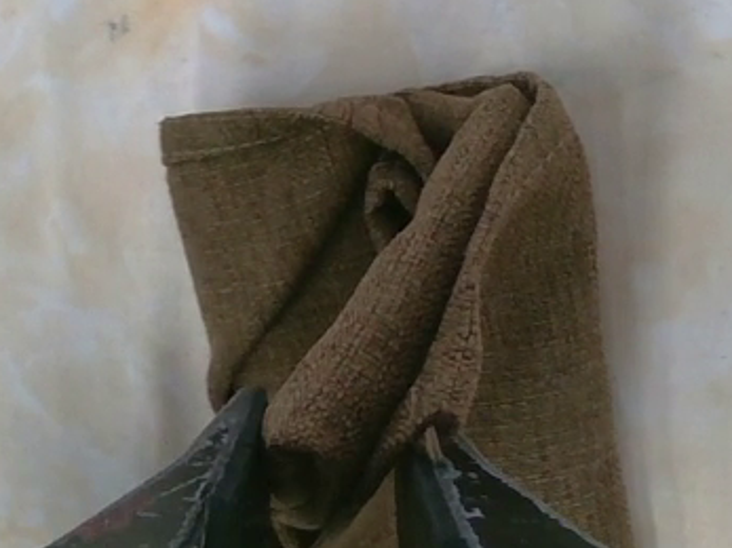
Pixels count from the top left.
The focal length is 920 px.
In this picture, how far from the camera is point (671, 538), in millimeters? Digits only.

180

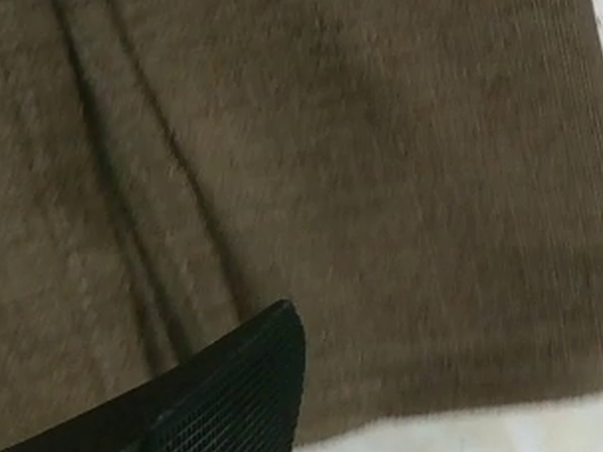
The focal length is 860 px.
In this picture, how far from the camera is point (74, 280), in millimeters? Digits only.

181

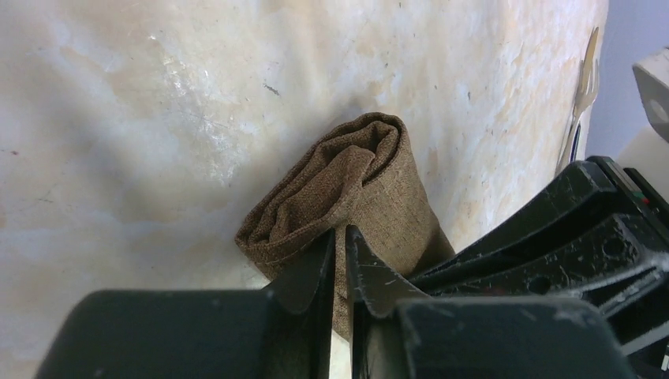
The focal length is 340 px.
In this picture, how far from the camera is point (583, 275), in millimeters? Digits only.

137

